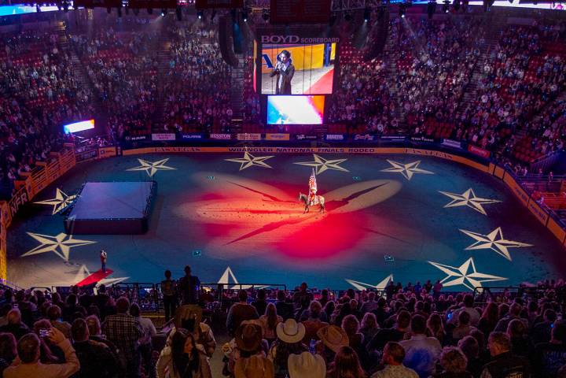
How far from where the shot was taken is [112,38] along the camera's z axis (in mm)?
42094

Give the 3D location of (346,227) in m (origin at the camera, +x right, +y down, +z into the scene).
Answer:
(3.02, 1.82, 23.97)

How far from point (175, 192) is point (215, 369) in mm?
18919

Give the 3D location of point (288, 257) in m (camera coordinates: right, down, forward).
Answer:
(0.22, 2.92, 21.38)

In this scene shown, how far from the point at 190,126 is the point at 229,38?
871 cm

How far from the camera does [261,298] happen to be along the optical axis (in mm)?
10211

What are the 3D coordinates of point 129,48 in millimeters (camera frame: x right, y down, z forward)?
(-12889, -11768, 42188)

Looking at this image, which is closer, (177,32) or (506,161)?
(506,161)

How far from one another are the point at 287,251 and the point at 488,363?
1569cm

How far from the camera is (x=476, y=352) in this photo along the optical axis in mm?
6914

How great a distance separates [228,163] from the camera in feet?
106

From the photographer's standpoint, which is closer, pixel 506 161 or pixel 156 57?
pixel 506 161

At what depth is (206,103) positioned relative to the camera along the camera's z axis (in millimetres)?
36906

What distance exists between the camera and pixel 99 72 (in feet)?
125

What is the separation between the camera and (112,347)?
7145mm

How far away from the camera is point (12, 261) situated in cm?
2069

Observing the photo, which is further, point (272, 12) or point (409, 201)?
point (409, 201)

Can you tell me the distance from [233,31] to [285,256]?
12818mm

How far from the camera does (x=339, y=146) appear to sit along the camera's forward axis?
114ft

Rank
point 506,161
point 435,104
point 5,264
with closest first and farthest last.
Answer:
1. point 5,264
2. point 506,161
3. point 435,104

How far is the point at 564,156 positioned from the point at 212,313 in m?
25.3

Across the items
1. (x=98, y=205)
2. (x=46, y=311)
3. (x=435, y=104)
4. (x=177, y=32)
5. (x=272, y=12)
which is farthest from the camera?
(x=177, y=32)

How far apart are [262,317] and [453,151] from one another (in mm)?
27980
